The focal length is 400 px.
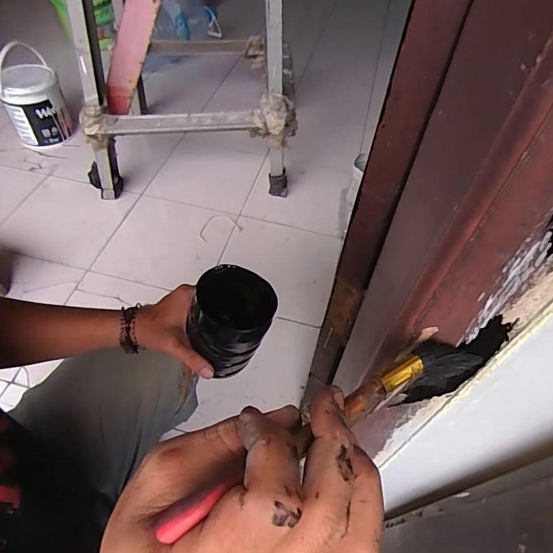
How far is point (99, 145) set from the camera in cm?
102.3

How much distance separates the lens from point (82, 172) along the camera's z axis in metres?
1.245

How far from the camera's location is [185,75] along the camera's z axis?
1.640 meters

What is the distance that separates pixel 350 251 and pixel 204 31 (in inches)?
71.13

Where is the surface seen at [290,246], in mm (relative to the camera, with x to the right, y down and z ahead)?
(36, -79, 1040)

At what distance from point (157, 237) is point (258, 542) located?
102.7 cm

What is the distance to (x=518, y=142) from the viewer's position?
0.404 feet

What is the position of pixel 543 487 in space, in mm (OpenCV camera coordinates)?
(155, 122, 233)

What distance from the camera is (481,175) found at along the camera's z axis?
13.9 centimetres

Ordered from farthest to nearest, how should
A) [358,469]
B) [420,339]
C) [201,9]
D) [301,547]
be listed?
[201,9], [420,339], [358,469], [301,547]

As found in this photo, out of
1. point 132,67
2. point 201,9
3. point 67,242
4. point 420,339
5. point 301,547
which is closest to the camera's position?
point 301,547

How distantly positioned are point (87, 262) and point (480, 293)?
1.020 meters

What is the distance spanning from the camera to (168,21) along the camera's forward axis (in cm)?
157.4

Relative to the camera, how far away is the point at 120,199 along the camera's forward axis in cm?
116.3

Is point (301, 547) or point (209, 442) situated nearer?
point (301, 547)

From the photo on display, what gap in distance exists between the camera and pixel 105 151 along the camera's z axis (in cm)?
107.3

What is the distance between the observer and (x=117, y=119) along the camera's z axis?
3.165 feet

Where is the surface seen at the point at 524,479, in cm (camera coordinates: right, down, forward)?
(15.6, 12.8, 25.3)

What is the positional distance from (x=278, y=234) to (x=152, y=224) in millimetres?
354

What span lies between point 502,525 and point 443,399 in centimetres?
9.0

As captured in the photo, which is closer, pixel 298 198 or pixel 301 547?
pixel 301 547

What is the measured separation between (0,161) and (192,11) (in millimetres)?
1028
